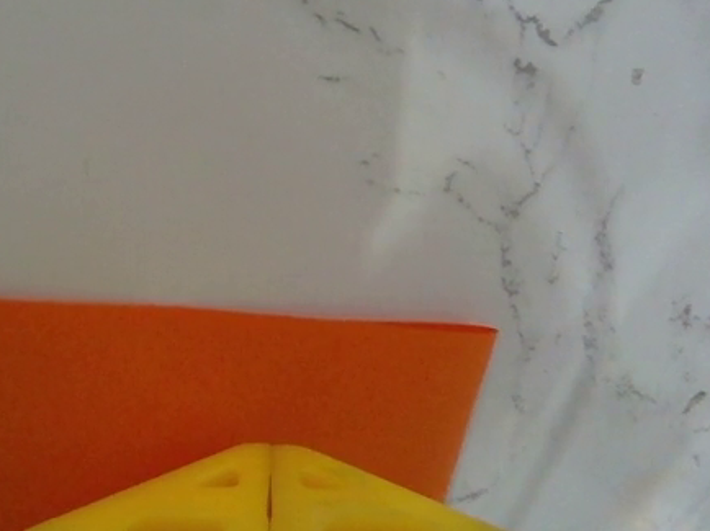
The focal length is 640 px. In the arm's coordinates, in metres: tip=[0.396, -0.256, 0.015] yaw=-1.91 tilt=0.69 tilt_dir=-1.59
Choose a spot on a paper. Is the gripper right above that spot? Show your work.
Paper: at (152, 397)
Going straight down, the gripper lands at: (261, 471)
Offset right in the image ≈ -0.017 m
Offset up in the image ≈ 0.018 m
Image right, in the arm's axes = (cos(yaw), sin(yaw)) = (cos(-1.91), sin(-1.91)) = (-0.333, -0.943)
Image up, in the arm's axes = (-sin(yaw), cos(yaw)) = (0.943, -0.333)
Move = offset right × image right + offset up × image up = -0.017 × (-0.333, -0.943) + 0.018 × (0.943, -0.333) = (0.023, 0.010) m
New position = tip + move = (0.396, -0.256) + (0.023, 0.010) = (0.419, -0.246) m
Distance to move = √(0.023² + 0.010²) = 0.025 m
Lined up (within 0.02 m)? 0.025 ≥ 0.02, so no
